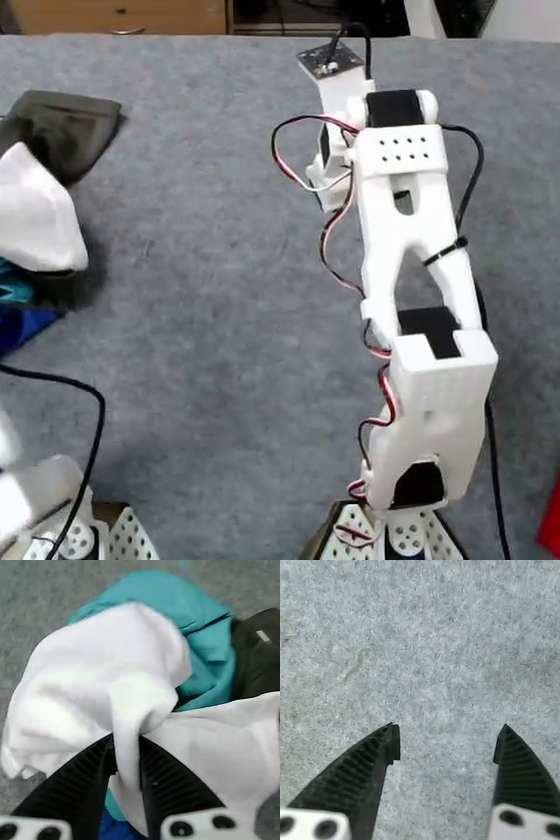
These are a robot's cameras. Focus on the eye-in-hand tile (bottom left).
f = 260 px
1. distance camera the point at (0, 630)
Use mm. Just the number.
293
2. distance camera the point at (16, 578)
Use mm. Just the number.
310
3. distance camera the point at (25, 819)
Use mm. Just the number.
75
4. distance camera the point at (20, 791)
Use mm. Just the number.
248
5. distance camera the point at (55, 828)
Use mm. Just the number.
72
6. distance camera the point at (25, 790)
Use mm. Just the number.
248
